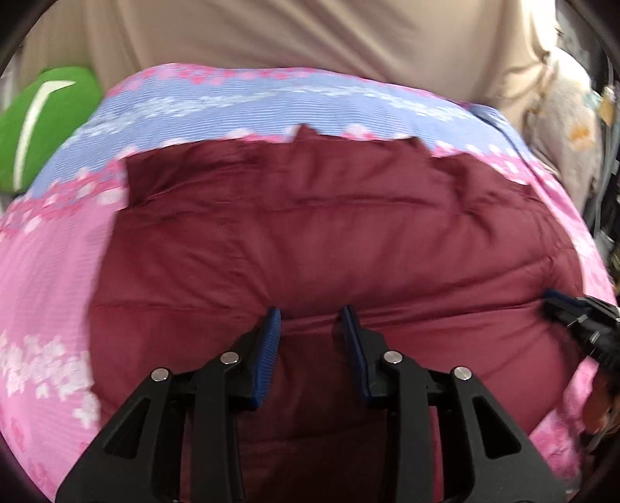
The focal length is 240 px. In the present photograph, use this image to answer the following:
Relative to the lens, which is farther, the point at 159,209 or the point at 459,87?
the point at 459,87

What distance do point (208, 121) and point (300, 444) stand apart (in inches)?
16.38

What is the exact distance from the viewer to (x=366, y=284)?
0.125m

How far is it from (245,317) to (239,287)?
17 millimetres

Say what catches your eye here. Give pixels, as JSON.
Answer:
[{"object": "large maroon woven cloth garment", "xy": [310, 240]}, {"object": "beige draped fabric", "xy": [310, 43]}]

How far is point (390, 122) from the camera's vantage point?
368 millimetres

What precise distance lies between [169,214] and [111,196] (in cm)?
15.5

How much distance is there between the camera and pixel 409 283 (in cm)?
12.5

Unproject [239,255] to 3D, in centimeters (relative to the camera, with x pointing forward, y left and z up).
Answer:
(12.9, 4.0, -0.1)

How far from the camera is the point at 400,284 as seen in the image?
0.125m

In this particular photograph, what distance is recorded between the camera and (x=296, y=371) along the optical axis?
10.3 centimetres

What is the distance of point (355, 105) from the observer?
370 millimetres

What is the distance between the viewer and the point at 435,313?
120 millimetres

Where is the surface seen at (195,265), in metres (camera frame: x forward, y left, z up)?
(0.126, 0.066, -0.007)

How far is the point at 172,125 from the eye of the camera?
305mm

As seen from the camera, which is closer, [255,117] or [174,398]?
[174,398]

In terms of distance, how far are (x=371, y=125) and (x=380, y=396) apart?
0.398 m
